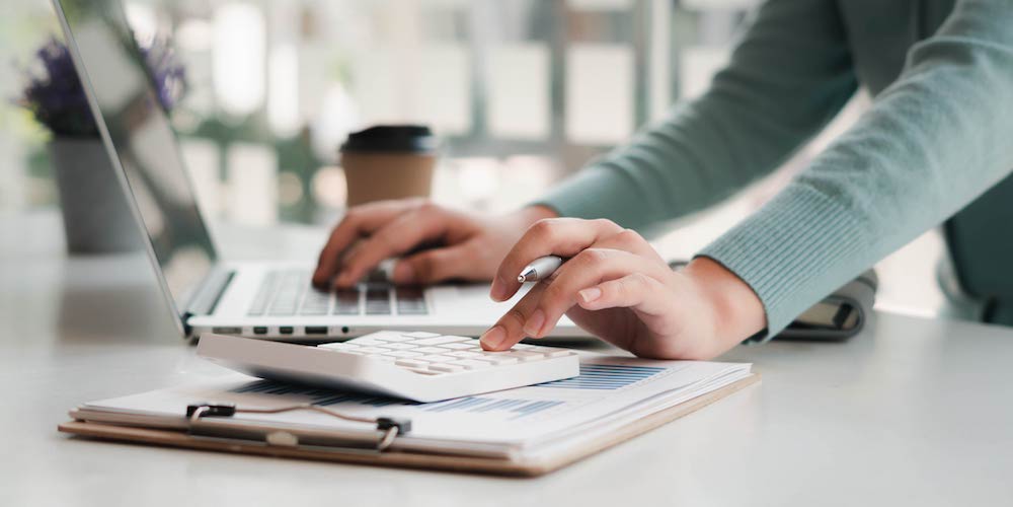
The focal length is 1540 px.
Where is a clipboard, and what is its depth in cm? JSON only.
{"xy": [402, 459], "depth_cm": 66.4}
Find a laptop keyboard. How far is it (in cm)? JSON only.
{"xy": [334, 302], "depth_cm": 104.9}
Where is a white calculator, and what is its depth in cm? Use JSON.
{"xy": [394, 364], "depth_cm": 71.7}
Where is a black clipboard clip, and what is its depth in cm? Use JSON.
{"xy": [290, 435], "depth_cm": 67.8}
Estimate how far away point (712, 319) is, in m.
0.873
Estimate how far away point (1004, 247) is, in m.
1.324
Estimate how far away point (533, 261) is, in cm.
83.1
